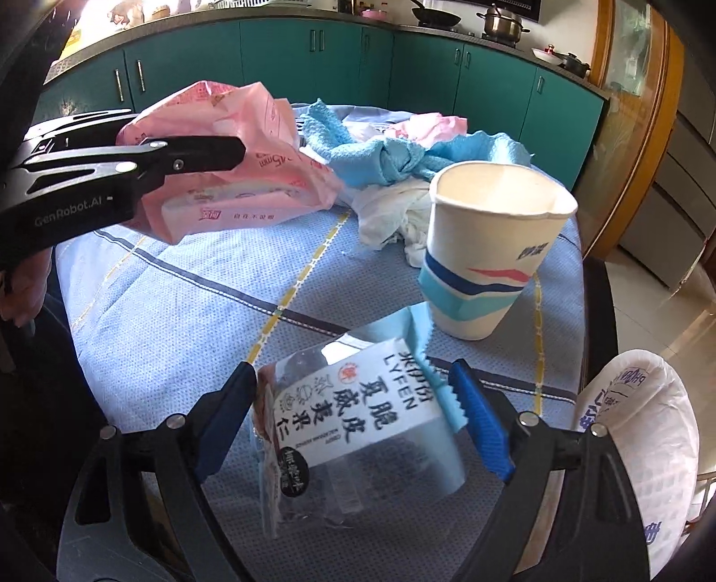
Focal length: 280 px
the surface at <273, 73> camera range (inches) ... 27.1
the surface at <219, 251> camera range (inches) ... 6.9
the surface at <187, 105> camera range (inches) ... 3.4
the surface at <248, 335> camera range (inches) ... 5.3
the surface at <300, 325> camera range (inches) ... 5.5
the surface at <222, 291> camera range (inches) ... 6.0
